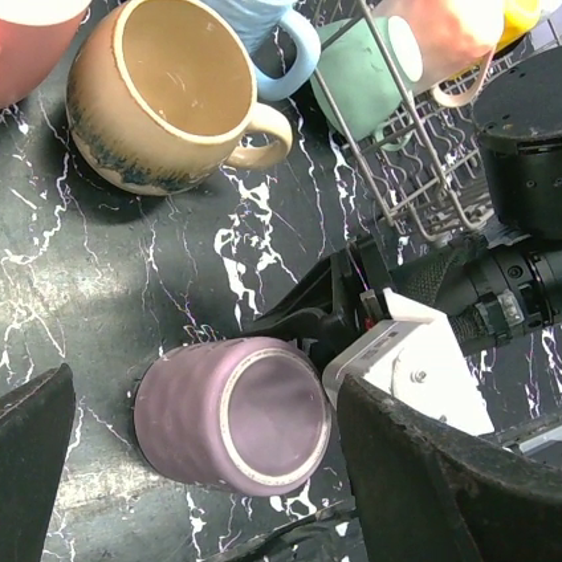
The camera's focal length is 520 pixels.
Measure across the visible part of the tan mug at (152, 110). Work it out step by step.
Real span ≈ 10.8 cm
Edges: (81, 153), (247, 55)
Span in the image = √((247 - 81)² + (153 - 55)²) = 193 px
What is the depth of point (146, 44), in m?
0.295
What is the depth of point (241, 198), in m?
0.385
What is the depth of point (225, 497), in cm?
34.4
